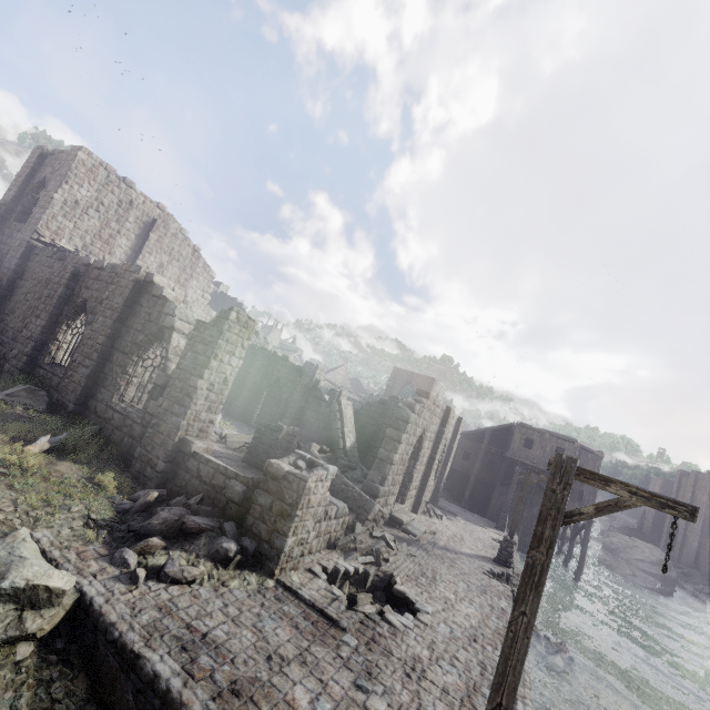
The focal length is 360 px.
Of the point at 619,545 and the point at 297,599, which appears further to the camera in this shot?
the point at 619,545

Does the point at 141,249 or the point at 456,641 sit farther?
the point at 141,249

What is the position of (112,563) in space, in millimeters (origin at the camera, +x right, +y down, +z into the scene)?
(-4676, 4012, 6848)

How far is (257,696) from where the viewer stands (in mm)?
5211

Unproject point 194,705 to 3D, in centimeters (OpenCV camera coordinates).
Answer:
(-208, 455, 461)

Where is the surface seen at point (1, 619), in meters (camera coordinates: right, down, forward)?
(-4.93, 3.69, 4.96)

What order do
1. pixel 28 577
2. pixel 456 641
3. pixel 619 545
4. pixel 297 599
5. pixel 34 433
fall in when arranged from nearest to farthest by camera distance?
pixel 28 577
pixel 297 599
pixel 456 641
pixel 34 433
pixel 619 545

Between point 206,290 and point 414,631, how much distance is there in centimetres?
2675

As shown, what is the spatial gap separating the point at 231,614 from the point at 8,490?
5396mm

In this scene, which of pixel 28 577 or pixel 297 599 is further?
pixel 297 599

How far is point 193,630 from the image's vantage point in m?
5.98

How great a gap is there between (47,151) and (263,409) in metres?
21.1

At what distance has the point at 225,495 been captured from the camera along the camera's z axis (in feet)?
31.8

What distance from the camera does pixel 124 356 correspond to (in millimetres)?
13125

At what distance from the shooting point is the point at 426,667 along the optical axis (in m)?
7.31

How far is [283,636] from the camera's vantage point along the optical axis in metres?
6.65

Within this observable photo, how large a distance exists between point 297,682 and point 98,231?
24.5m

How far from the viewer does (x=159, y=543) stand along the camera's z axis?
741 centimetres

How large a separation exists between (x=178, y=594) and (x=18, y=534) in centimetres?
294

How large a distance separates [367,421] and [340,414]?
523 cm

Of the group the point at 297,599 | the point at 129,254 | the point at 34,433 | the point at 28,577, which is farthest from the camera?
the point at 129,254

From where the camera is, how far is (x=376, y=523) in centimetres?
1334

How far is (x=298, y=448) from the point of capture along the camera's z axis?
52.0 feet
